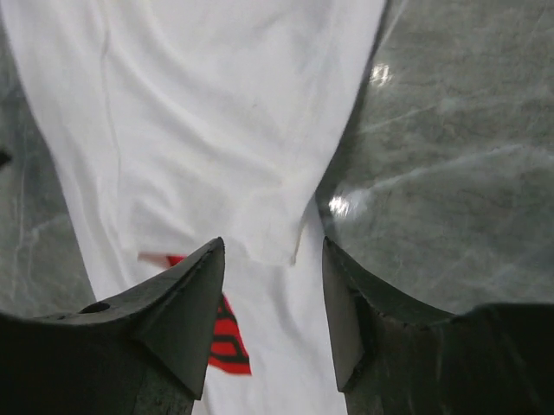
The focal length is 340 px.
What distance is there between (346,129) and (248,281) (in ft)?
0.397

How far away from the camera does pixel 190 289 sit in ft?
0.323

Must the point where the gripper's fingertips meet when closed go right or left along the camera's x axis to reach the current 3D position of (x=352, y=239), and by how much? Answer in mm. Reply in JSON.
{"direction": "right", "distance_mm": 46}

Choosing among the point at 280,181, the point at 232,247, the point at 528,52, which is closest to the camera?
the point at 528,52

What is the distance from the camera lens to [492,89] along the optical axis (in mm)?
147

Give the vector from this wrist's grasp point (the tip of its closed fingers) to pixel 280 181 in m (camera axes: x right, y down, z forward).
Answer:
(0.003, -0.034, 0.061)

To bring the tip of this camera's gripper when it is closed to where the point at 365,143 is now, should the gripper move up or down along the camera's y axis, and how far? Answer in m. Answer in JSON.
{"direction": "up", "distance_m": 0.051}

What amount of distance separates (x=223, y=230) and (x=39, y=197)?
0.257 metres

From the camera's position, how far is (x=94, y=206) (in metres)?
0.299

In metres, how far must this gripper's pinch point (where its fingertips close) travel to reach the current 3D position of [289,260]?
0.072

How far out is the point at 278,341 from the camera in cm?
24.1

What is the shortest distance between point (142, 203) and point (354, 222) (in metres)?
0.162

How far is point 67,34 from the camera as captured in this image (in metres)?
0.256

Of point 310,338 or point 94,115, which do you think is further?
point 94,115

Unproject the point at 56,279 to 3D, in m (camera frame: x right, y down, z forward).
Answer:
(-0.266, 0.087, 0.395)

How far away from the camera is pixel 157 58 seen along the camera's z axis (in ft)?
0.743

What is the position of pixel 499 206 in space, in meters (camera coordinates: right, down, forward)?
(0.101, 0.000, 0.159)

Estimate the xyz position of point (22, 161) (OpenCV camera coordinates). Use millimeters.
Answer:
(-277, -47, 356)

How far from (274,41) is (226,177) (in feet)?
0.284

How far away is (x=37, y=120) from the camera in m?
0.304

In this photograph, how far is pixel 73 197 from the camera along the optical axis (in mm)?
312

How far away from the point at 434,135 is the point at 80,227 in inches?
12.46

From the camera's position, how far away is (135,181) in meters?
0.261

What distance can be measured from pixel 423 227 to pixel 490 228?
0.100 feet

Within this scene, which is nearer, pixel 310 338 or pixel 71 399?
pixel 71 399

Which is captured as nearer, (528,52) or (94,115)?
(528,52)

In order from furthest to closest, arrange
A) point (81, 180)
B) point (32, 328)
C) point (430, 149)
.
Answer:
point (81, 180) > point (430, 149) > point (32, 328)
